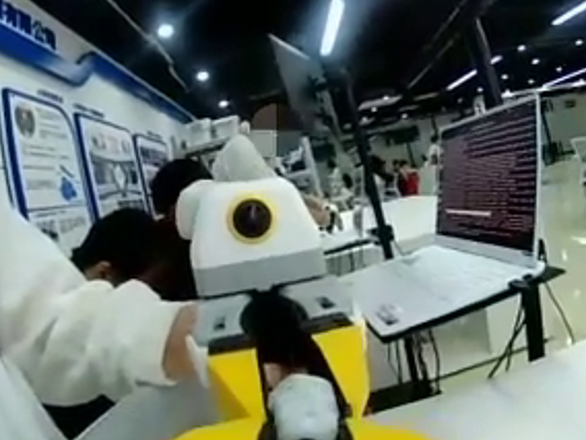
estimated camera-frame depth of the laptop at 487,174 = 0.7 m
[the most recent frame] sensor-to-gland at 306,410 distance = 0.1 m
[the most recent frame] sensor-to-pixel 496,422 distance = 0.4 m
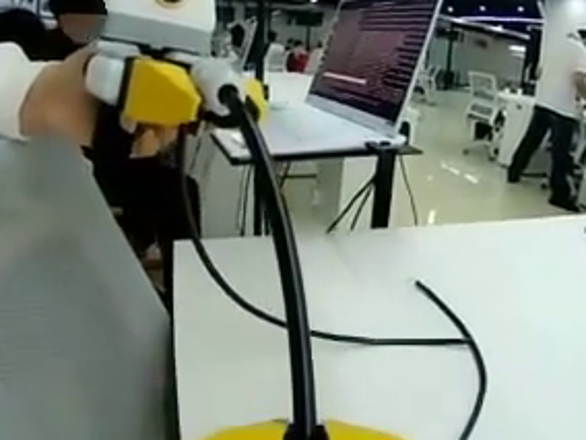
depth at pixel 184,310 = 0.5 m
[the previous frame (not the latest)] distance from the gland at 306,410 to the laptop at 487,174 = 0.6 m
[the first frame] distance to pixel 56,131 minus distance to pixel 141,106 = -1.4 m
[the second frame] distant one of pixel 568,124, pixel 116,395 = Pixel 568,124
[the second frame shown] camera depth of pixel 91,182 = 0.4 m
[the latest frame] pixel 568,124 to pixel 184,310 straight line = 3.7 m
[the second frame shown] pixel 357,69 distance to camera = 0.7 m
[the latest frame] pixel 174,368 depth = 0.4 m
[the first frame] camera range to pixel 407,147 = 4.5 m
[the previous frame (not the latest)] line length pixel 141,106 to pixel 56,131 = 1.5 m
